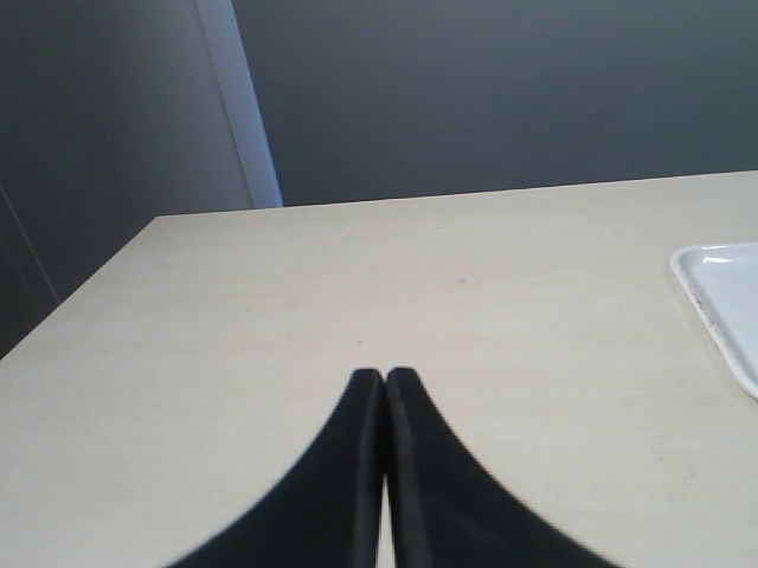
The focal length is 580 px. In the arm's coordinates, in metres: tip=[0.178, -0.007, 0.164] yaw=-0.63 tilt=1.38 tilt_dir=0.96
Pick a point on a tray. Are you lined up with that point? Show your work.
Tray: pixel (723, 302)
Going straight down, the gripper lands: below the image
Error right in the image ≈ 0.243 m
Error up in the image ≈ 0.283 m
Image right, in the arm's axes = (cos(yaw), sin(yaw)) = (cos(-0.63), sin(-0.63)) = (0.808, -0.589)
Image up, in the arm's axes = (-sin(yaw), cos(yaw)) = (0.589, 0.808)
Move = error right * image right + error up * image up = 0.243 * (0.808, -0.589) + 0.283 * (0.589, 0.808) = (0.363, 0.086) m
Goal = tip + move = (0.178, -0.007) + (0.363, 0.086) = (0.541, 0.079) m
Length of the move = sqrt(0.363^2 + 0.086^2) = 0.373 m
Lined up (within 0.02 m)? 0.373 >= 0.02, so no
